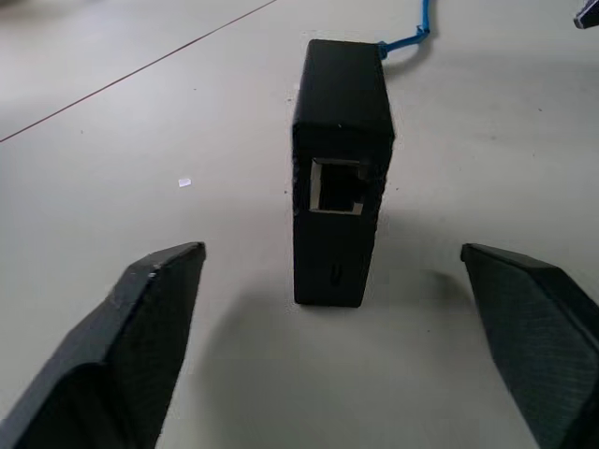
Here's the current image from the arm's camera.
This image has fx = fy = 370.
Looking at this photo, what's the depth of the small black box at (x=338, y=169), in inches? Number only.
2.9
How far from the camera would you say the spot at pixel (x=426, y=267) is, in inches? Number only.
4.3
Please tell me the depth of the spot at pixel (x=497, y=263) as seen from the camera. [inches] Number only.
3.3
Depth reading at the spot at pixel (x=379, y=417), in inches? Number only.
3.3
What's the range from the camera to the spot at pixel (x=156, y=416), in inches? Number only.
2.7
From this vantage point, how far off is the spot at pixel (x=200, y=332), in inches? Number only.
3.9
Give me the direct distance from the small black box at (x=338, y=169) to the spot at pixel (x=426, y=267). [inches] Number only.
2.0
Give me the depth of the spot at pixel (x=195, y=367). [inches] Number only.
3.7
